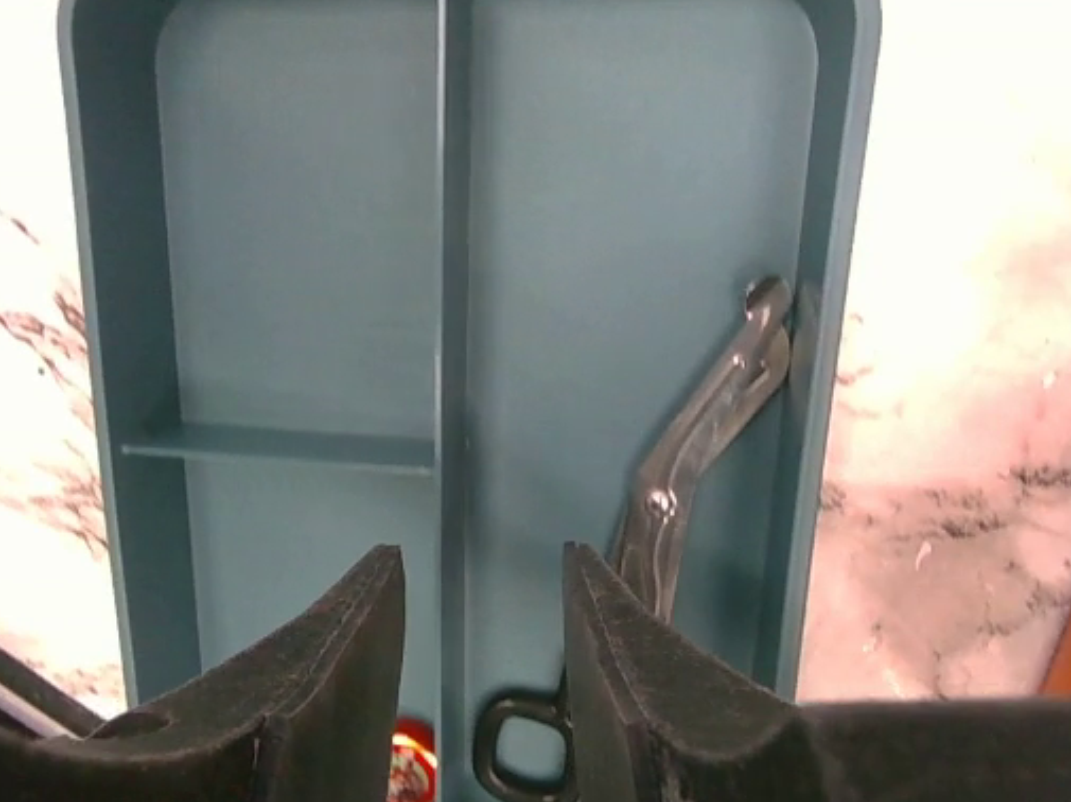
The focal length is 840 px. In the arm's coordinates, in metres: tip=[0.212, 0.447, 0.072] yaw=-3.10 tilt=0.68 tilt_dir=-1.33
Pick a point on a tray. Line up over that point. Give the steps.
Tray: at (431, 208)
Where the gripper would land: (525, 486)
Offset right in the image ≈ -0.020 m
Offset up in the image ≈ 0.065 m
Image right, in the arm's axes = (cos(yaw), sin(yaw)) = (cos(-3.10), sin(-3.10)) = (-0.999, -0.042)
Image up, in the arm's axes = (-sin(yaw), cos(yaw)) = (0.042, -0.999)
Move = offset right × image right + offset up × image up = -0.020 × (-0.999, -0.042) + 0.065 × (0.042, -0.999) = (0.023, -0.064) m
Goal = tip + move = (0.212, 0.447) + (0.023, -0.064) = (0.235, 0.383) m
Length of the move = √(0.023² + (-0.064)²) = 0.068 m
Already lined up (within 0.02 m)? 0.068 ≥ 0.02, so no
